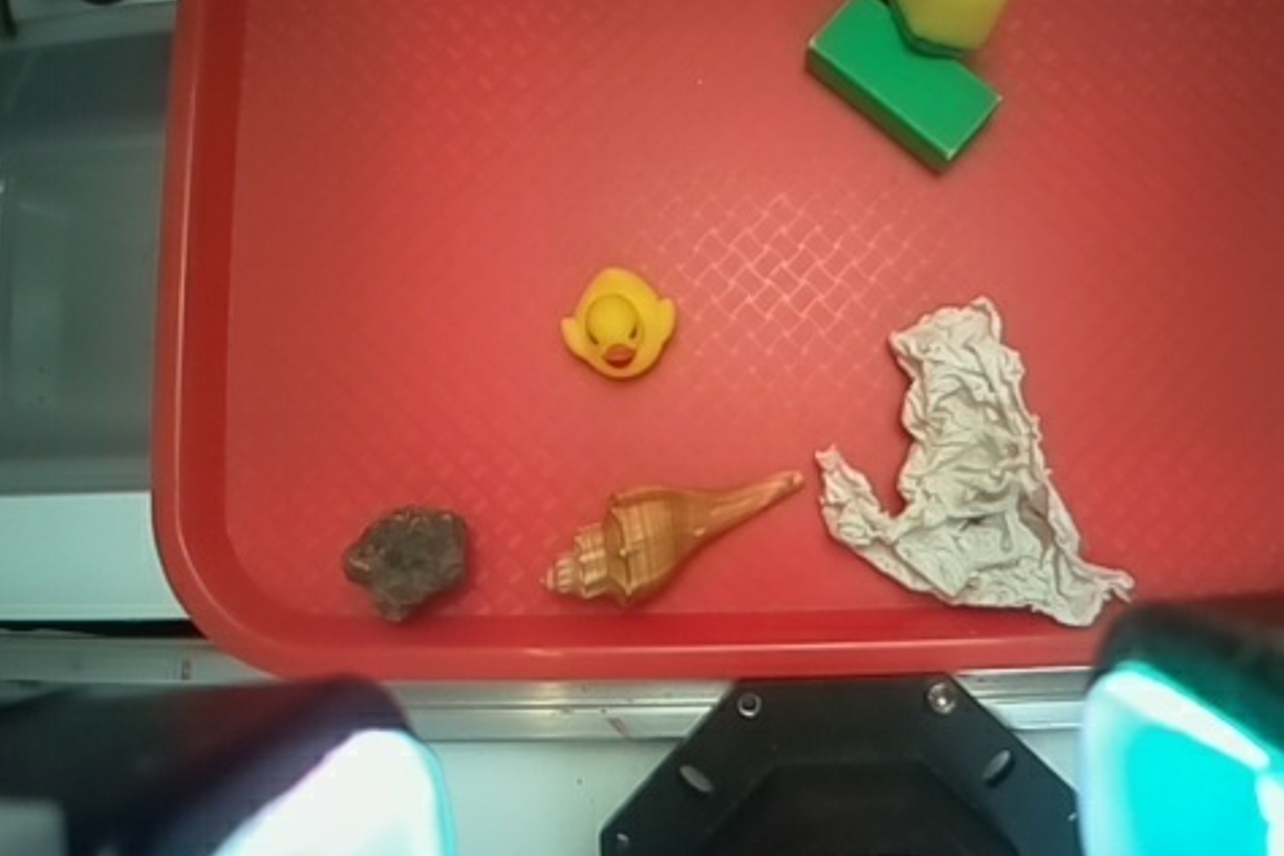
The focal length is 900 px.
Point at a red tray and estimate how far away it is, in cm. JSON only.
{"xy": [218, 245], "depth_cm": 28.9}
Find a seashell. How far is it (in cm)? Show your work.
Position in the image: (656, 537)
Edges: (643, 489), (692, 557)
Apparent span = sqrt((692 - 643)^2 + (557 - 489)^2) = 84 px
Physical span: about 2.6 cm
Depth = focal length * physical span / apparent span = 900 * 2.6 / 84 = 27.9 cm
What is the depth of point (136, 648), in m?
0.285
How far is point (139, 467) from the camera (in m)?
0.291
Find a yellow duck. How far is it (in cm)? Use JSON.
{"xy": [618, 323], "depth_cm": 27.7}
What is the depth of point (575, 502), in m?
0.288
